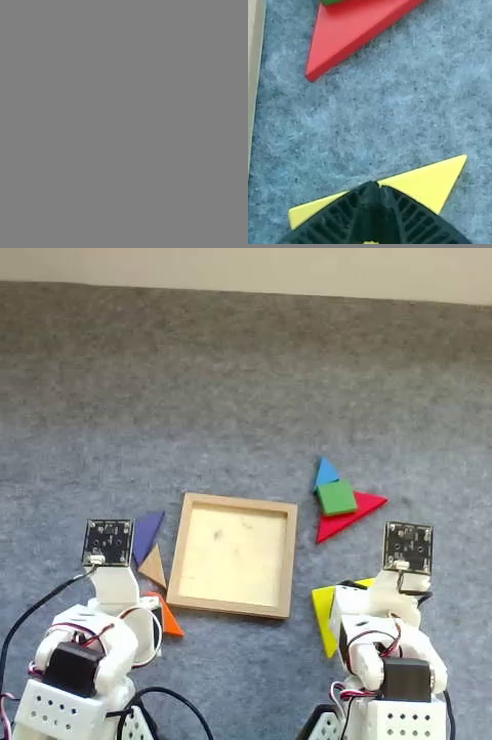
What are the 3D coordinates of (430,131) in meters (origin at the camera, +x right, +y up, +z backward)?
(0.023, -0.004, -0.143)

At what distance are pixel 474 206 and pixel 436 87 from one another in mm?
48

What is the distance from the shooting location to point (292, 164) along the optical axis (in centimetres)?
14.9

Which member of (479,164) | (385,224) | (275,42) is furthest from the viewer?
(275,42)

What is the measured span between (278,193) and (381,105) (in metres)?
0.05

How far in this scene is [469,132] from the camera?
0.14 meters

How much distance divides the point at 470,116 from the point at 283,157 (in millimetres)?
75

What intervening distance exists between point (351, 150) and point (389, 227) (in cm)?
4.6

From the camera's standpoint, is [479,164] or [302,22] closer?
[479,164]

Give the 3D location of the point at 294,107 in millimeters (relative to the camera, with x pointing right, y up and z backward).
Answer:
(-30, 6, -154)

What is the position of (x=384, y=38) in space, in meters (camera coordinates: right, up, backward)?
(0.006, 0.035, -0.154)

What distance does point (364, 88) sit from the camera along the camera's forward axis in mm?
151

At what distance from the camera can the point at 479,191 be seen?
0.14 metres

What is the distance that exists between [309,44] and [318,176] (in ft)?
0.18

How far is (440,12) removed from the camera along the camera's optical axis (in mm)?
153

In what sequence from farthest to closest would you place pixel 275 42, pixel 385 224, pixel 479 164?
pixel 275 42, pixel 479 164, pixel 385 224

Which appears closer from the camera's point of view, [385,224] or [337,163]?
[385,224]

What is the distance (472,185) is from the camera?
0.446 ft

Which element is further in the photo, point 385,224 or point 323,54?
point 323,54

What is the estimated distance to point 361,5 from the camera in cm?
14.8

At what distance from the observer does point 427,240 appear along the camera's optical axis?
0.303 ft

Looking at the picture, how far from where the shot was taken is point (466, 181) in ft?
0.45
